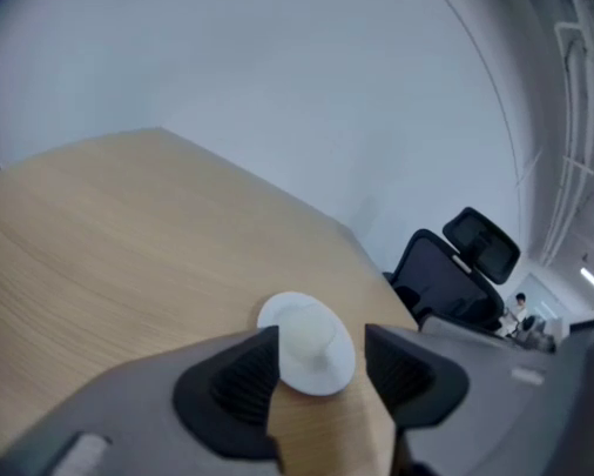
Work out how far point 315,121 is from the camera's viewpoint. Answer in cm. The depth is 63.3cm.
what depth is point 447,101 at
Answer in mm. Its depth is about 601mm.
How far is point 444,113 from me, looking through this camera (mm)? Point 444,113 sits about 636mm away.
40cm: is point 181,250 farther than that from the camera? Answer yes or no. No
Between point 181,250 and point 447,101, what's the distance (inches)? The distance is about 49.3in.
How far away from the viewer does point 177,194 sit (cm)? Around 32.2cm.
